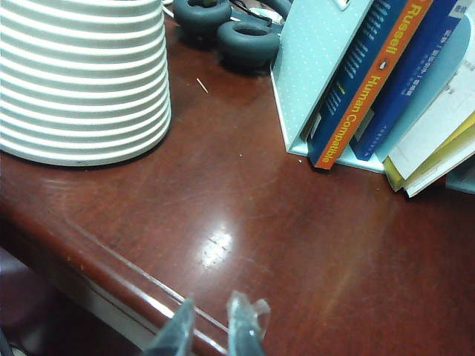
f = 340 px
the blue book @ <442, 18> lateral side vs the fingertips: Right
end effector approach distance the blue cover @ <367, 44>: 0.238 m
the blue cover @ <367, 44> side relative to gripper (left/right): Right
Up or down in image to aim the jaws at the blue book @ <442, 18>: Up
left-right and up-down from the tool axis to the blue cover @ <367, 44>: 0.110 m to the right, 0.041 m up
